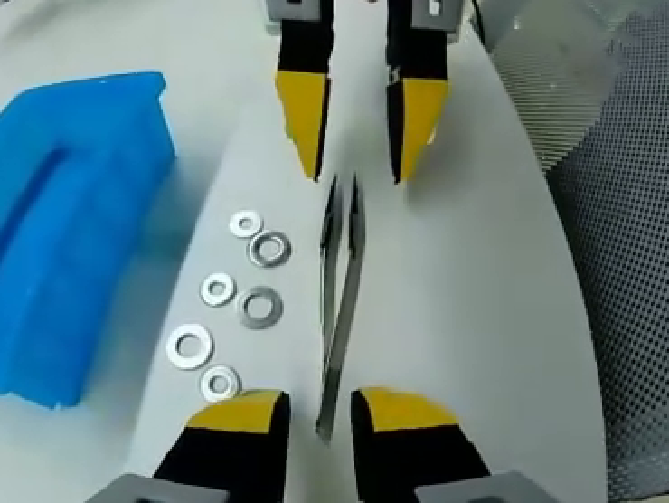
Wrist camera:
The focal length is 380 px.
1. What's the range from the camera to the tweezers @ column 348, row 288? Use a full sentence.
From where the picture was taken, the tweezers @ column 348, row 288 are about 160 mm away.
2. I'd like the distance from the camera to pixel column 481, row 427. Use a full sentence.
The camera sees pixel column 481, row 427 at a depth of 126 mm.
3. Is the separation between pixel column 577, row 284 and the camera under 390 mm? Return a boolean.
True
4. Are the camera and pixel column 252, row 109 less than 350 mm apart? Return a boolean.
True
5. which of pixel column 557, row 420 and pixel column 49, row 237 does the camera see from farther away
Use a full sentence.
Measured from the camera, the farther of pixel column 557, row 420 and pixel column 49, row 237 is pixel column 49, row 237.
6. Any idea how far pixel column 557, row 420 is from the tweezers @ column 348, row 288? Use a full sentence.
The segment joining pixel column 557, row 420 and the tweezers @ column 348, row 288 has a length of 107 mm.
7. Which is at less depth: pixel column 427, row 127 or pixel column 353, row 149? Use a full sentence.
Of pixel column 353, row 149 and pixel column 427, row 127, the one nearer the lens is pixel column 427, row 127.
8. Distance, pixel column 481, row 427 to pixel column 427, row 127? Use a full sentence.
Between pixel column 481, row 427 and pixel column 427, row 127, the distance is 124 mm.
